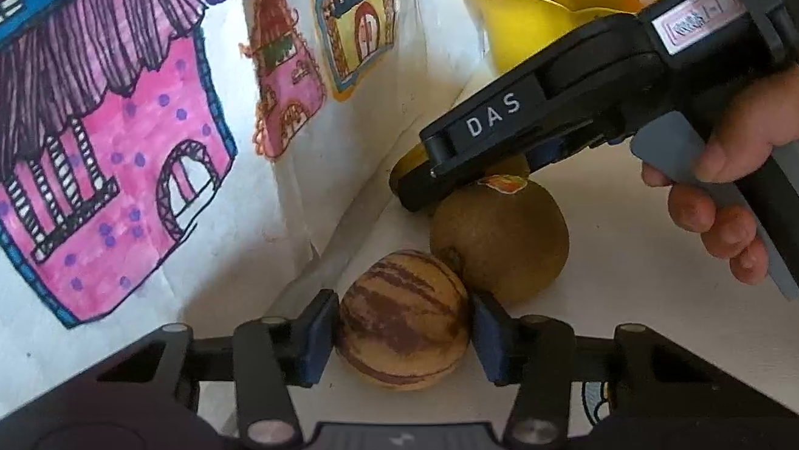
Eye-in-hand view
**Question:** For a two-finger grasp, how wide is the striped pepino melon in centimeters?
**Answer:** 4.3 centimeters.

**Question:** So which is further, the striped pepino melon or the yellow bowl?
**Answer:** The yellow bowl.

**Question:** How far is the sticker located at (710, 10) from me, looking through this camera in centimeters?
**Answer:** 10.7 centimeters.

